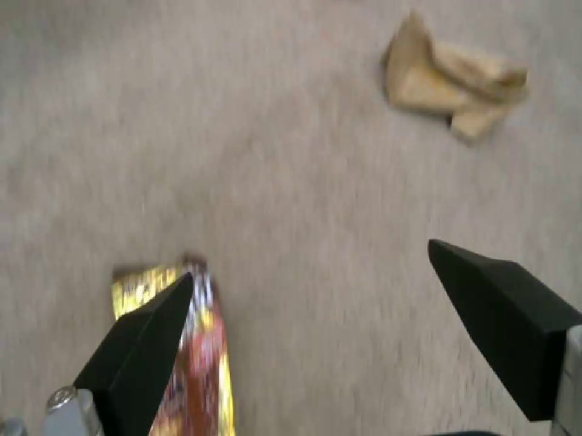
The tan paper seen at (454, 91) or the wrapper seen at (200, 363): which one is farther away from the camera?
the tan paper
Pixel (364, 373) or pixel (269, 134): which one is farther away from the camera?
pixel (269, 134)
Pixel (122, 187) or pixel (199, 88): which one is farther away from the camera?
pixel (199, 88)
